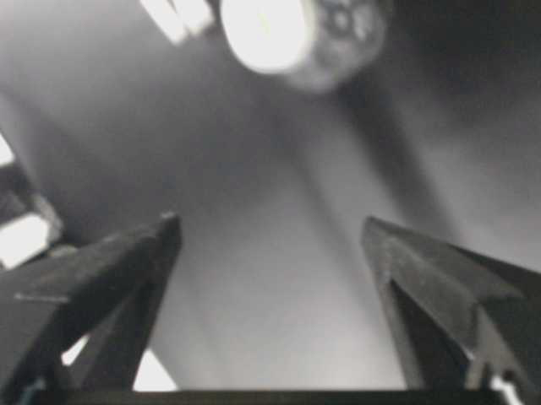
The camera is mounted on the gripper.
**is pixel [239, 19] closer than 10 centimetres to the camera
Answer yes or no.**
No.

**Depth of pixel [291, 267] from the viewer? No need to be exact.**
47 centimetres or so.

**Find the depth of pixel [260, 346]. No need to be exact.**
Approximately 50 centimetres.

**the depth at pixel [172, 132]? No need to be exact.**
46 centimetres.

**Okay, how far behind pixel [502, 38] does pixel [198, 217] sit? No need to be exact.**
11 centimetres, approximately.

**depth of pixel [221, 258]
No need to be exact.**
48 centimetres from the camera.

